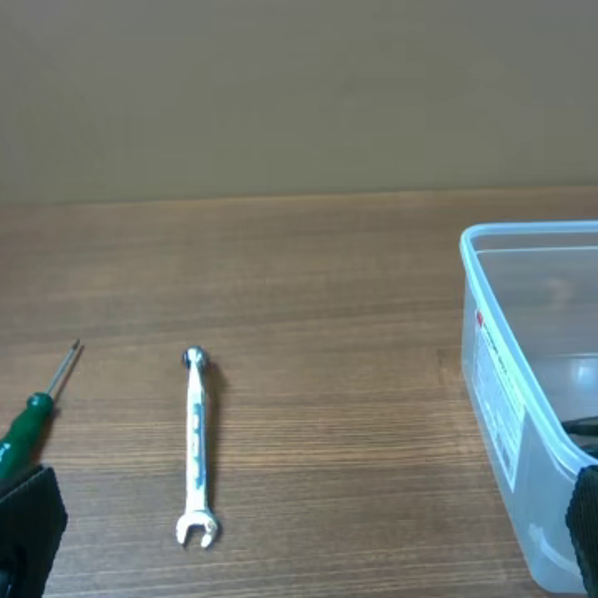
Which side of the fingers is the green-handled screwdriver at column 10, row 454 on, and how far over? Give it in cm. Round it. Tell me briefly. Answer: Looks like 17 cm to the left.
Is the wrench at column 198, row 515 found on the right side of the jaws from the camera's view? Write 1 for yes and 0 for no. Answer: 0
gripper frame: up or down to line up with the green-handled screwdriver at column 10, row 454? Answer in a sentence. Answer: It's down.
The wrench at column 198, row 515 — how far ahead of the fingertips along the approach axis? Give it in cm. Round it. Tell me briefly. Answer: About 12 cm along the axis.
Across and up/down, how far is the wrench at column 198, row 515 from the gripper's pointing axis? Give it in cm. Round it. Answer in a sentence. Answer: The gripper should go 6 cm to the left and 14 cm down.
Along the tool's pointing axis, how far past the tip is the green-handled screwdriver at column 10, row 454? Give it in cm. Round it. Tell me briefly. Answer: 16 cm from the fingertips.
